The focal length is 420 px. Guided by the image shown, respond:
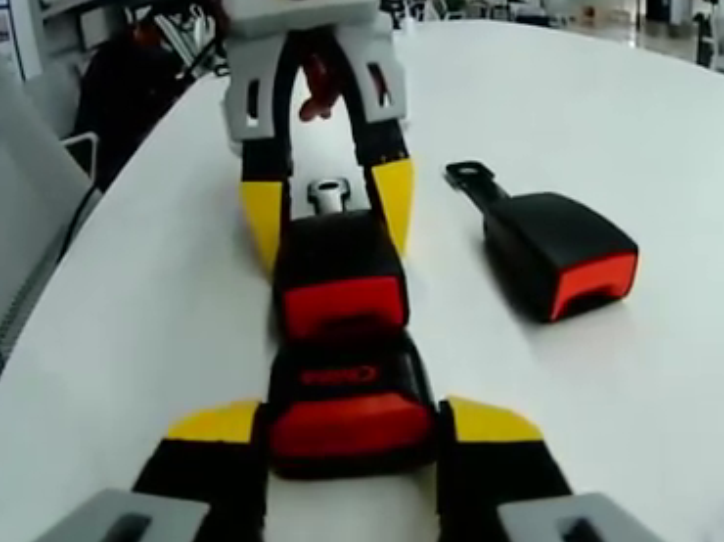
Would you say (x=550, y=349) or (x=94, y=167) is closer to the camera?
(x=550, y=349)

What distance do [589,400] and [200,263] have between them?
20.4cm

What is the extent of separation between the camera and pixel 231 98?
0.629 ft

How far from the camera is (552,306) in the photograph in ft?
0.495

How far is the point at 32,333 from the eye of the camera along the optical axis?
178 mm

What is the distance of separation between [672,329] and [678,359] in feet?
0.057

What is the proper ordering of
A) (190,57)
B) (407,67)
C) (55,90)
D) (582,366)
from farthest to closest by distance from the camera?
(55,90) > (190,57) > (407,67) > (582,366)

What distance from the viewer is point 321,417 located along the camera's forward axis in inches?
4.28

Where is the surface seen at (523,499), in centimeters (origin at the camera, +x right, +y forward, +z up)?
(3.0, 6.4, -4.3)

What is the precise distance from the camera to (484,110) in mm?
399

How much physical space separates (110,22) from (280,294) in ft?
11.525

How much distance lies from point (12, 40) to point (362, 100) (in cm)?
234.2

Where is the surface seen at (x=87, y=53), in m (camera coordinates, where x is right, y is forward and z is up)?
(-1.848, 2.024, 1.409)

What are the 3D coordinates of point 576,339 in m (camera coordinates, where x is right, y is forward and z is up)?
(0.088, 0.152, -0.030)

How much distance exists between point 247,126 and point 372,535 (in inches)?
7.29

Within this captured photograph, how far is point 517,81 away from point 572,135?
0.225m

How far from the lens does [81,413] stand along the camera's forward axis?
139 mm

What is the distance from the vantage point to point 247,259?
0.222m

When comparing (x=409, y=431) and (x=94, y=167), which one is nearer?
(x=409, y=431)

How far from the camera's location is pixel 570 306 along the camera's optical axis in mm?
154

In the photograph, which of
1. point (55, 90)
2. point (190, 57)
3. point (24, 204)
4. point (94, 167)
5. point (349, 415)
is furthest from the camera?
point (55, 90)

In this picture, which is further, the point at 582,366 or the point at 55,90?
the point at 55,90

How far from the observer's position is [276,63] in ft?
0.624
